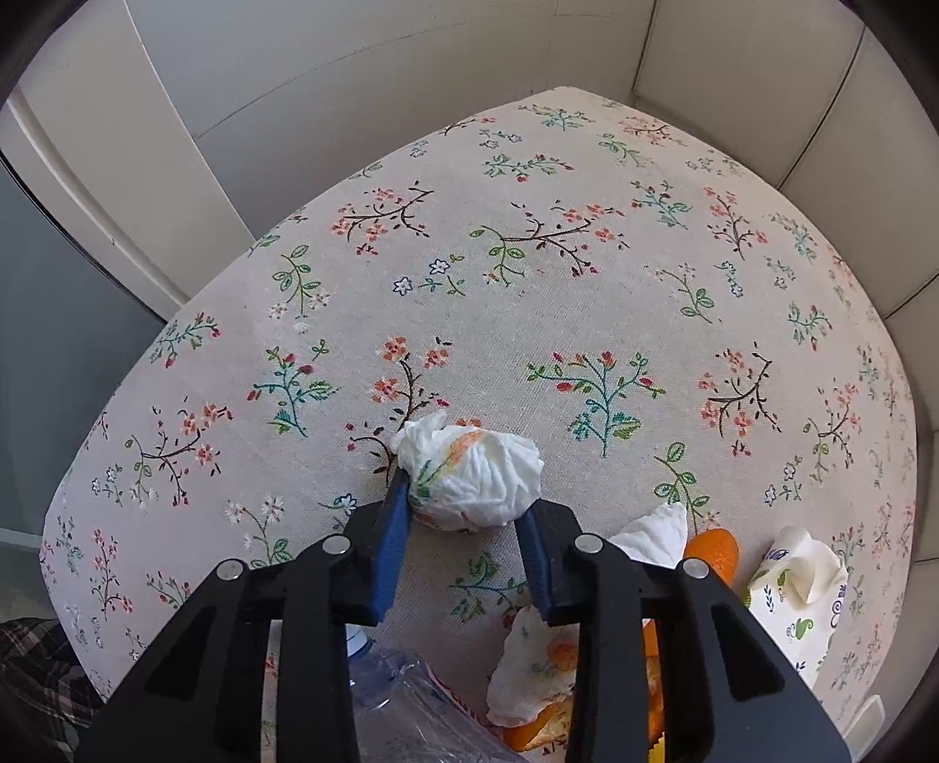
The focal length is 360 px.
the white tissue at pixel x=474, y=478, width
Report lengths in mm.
38 mm
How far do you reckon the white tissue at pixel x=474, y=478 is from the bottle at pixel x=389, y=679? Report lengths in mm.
68 mm
